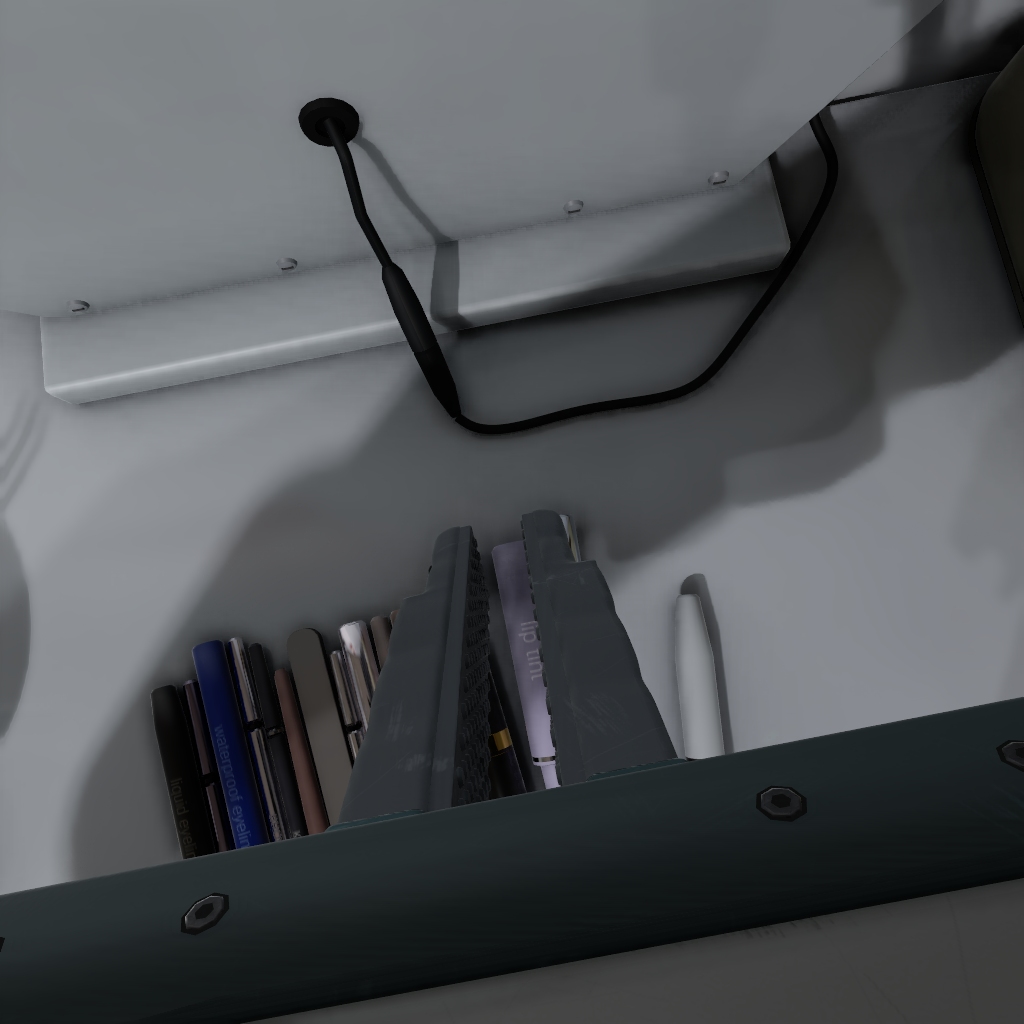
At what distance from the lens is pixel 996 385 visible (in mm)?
240

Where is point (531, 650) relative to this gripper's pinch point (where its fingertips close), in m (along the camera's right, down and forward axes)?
(0.009, 0.032, 0.015)

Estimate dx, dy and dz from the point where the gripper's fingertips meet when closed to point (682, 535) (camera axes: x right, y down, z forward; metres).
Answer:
(0.062, -0.005, 0.031)

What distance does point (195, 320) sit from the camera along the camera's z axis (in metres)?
0.246

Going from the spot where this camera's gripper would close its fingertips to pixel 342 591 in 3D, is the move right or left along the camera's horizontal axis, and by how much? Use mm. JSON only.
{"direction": "left", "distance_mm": 58}

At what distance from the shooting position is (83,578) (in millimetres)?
251

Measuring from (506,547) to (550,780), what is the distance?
7.6 centimetres

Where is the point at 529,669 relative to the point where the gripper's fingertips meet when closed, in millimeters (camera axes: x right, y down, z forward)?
(8, 38, 14)

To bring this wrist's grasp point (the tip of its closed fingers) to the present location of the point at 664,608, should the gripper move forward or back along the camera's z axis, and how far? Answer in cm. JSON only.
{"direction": "forward", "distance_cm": 2.8}

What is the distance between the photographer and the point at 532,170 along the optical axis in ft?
0.699

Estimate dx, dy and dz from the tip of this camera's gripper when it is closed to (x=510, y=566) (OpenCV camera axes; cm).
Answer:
(0.2, 0.5, 1.9)

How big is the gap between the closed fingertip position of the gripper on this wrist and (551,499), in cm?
4.4

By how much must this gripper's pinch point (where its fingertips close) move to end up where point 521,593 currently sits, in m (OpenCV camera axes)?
(0.005, 0.014, 0.018)

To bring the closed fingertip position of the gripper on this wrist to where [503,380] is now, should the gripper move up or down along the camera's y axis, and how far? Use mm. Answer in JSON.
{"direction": "up", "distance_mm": 62}

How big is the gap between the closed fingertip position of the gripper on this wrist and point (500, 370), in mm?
79

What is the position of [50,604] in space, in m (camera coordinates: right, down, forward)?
(-0.169, 0.034, 0.250)

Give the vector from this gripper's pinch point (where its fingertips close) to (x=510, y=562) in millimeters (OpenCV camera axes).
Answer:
(2, 4, 20)

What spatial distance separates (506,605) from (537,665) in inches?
0.87

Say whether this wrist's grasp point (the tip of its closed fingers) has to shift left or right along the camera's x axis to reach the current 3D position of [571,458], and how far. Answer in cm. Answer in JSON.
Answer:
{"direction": "right", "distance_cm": 2.4}
